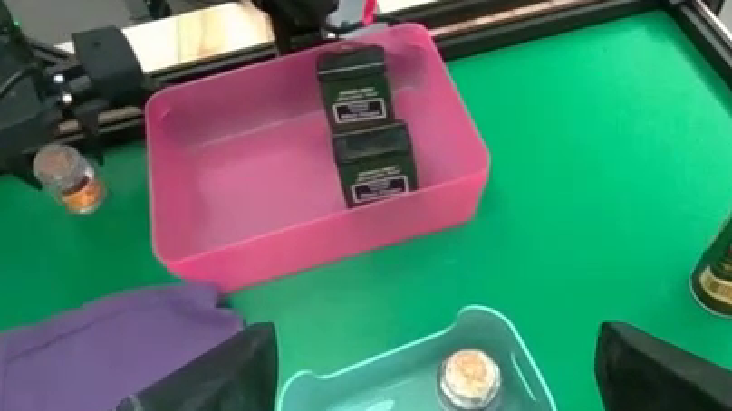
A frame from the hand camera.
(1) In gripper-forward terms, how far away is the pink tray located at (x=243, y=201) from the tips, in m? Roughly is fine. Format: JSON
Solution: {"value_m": 0.41}
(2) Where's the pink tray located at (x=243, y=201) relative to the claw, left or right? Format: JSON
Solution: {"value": "left"}
